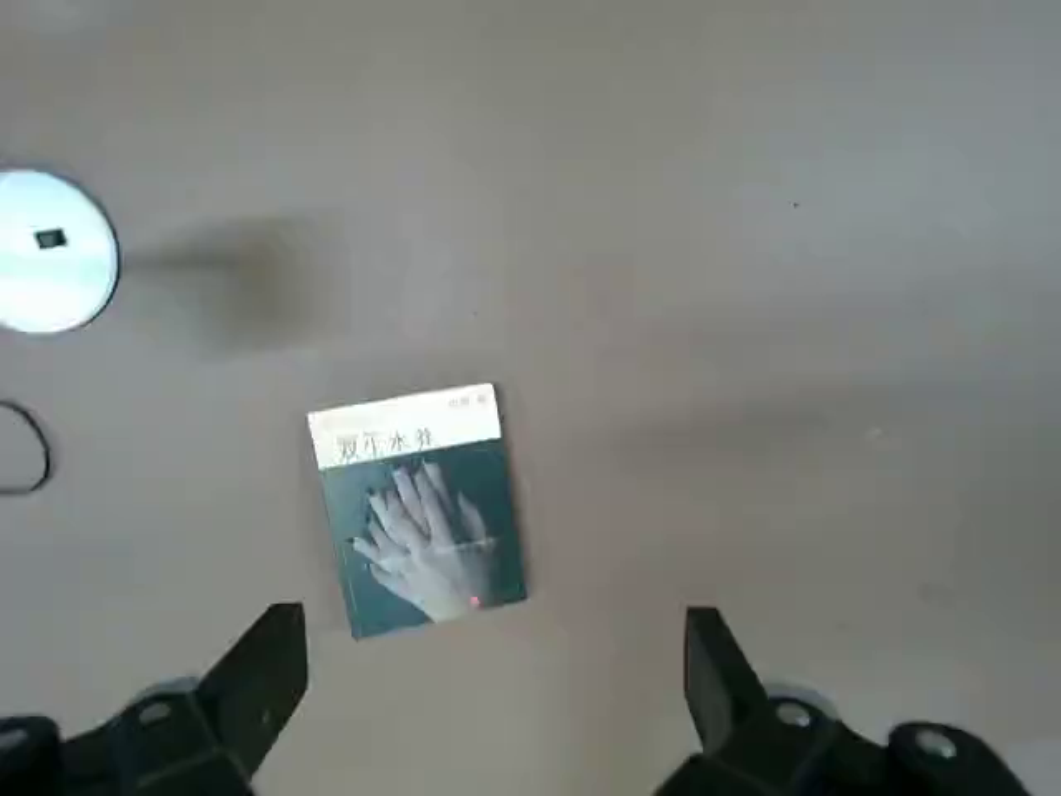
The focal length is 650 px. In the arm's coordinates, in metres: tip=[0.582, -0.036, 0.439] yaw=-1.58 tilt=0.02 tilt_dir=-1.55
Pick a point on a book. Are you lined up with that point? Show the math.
Book: at (415, 465)
Spot straight below the gripper: (523, 401)
Gap right in the picture ≈ -0.098 m
Gap up in the picture ≈ -0.054 m
Picture right, in the arm's axes = (cos(yaw), sin(yaw)) = (cos(-1.58), sin(-1.58)) = (-0.009, -1.000)
Picture up, in the arm's axes = (-sin(yaw), cos(yaw)) = (1.000, -0.009)
Move = gap right × picture right + gap up × picture up = -0.098 × (-0.009, -1.000) + (-0.054) × (1.000, -0.009) = (-0.053, 0.098) m
Goal = tip + move = (0.582, -0.036) + (-0.053, 0.098) = (0.529, 0.062) m
Length of the move = √((-0.053)² + 0.098²) = 0.111 m
Lined up (within 0.02 m)? 0.111 ≥ 0.02, so no
